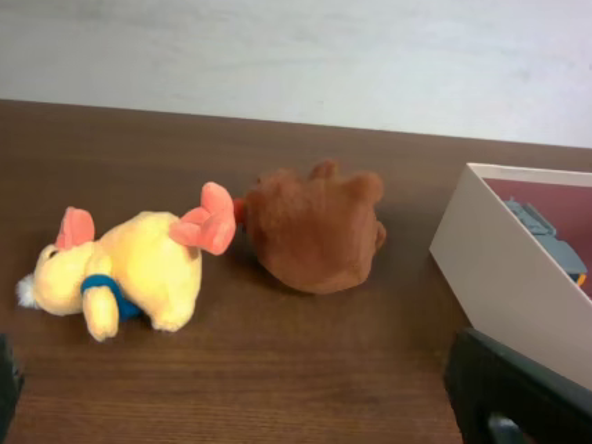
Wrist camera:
Operator: how far till the fingertips are even with the brown plush toy
A) 92.4cm
B) 21.1cm
C) 44.1cm
D) 193.6cm
Robot: B
Operator: How far left/right must the TCP travel to sit in line with the brown plush toy?
A) 5.7cm to the left
B) 5.7cm to the right
Robot: B
